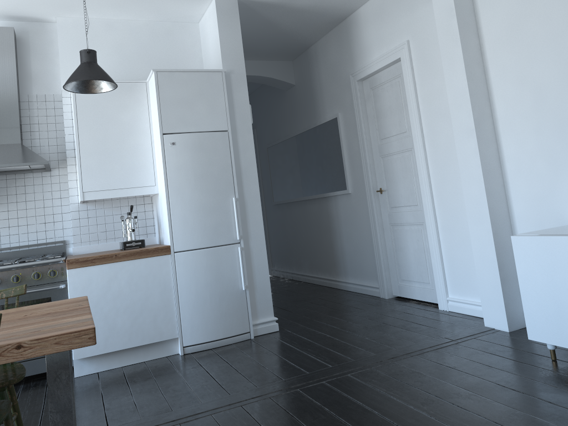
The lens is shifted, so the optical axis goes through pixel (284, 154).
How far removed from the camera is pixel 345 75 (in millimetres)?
5621

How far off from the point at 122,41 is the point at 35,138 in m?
1.24

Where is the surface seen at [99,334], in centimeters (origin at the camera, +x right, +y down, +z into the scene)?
(-141, 136, 371)

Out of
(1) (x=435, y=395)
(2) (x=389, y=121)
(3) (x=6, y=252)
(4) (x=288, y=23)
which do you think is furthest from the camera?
(4) (x=288, y=23)

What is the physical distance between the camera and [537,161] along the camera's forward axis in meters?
3.40

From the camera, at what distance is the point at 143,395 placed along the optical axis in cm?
309

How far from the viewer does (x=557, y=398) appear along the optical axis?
2352 millimetres

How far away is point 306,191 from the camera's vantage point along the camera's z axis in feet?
21.9

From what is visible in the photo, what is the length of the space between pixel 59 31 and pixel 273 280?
4630 millimetres

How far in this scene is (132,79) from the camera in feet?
15.7

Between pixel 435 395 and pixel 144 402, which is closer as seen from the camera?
pixel 435 395

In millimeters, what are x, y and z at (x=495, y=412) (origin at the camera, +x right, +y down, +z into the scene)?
(988, 1205, 2280)

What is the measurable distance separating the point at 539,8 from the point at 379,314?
2.86 m

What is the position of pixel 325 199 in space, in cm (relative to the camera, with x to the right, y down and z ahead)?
(53, 58, 626)

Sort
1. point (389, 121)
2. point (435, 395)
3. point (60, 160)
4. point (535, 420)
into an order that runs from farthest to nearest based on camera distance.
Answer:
point (389, 121) > point (60, 160) > point (435, 395) > point (535, 420)

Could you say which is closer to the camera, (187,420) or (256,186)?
(187,420)

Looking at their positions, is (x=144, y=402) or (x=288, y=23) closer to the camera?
(x=144, y=402)

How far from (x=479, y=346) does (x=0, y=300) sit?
3439 mm

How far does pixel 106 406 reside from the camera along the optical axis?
2987 millimetres

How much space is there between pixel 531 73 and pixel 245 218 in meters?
2.55

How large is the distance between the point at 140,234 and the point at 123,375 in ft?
4.42

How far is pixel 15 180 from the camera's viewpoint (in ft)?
14.4

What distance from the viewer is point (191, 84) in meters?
4.29
